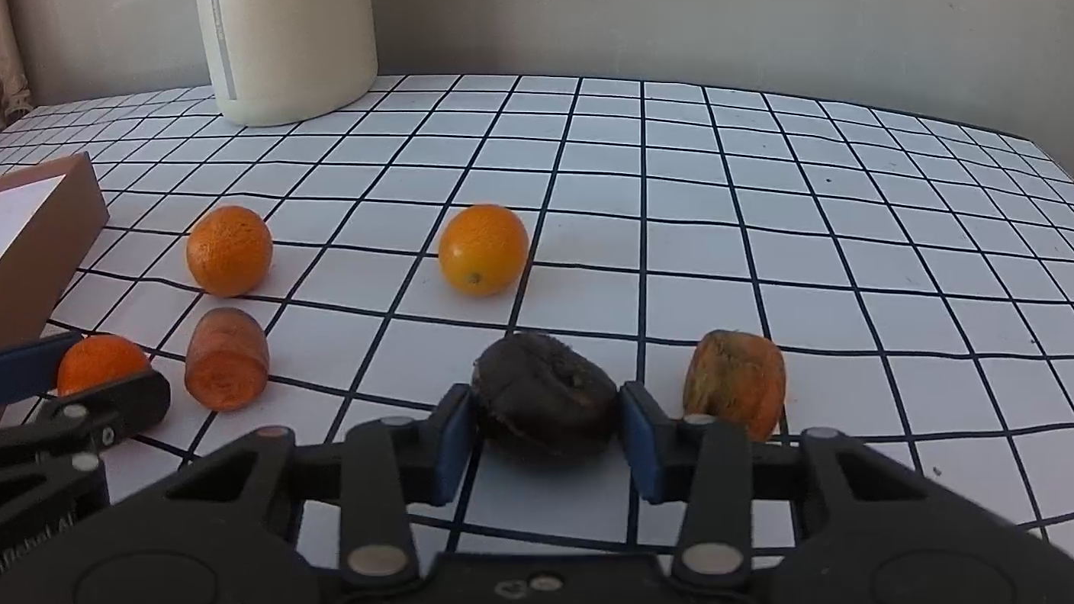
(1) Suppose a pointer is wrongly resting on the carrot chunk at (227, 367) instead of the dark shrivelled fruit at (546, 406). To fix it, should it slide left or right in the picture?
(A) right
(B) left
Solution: (A)
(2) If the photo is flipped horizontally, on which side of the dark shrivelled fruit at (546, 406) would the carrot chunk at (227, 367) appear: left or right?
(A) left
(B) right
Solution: (B)
